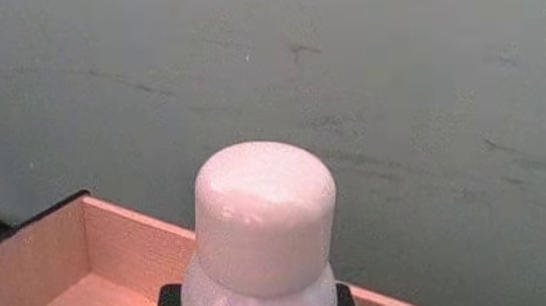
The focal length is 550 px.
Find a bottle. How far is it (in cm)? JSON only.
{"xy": [258, 294], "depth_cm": 12.6}
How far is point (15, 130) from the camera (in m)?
0.498
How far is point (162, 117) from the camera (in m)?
0.385
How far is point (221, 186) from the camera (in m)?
0.123
